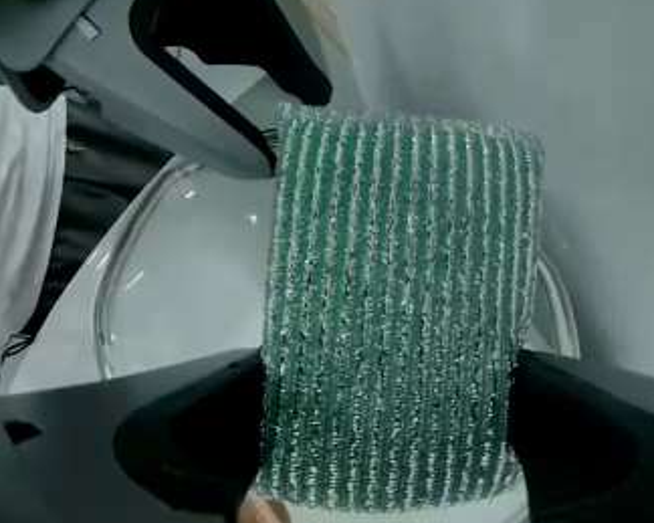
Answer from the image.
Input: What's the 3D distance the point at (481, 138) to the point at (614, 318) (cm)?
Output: 12.7cm
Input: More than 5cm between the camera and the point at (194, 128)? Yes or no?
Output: yes
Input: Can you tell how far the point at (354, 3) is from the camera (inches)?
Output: 6.0in
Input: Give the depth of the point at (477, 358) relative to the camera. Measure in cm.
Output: 7.1cm
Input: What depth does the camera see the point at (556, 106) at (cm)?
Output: 7.2cm
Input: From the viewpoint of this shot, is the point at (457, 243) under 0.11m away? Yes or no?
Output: yes
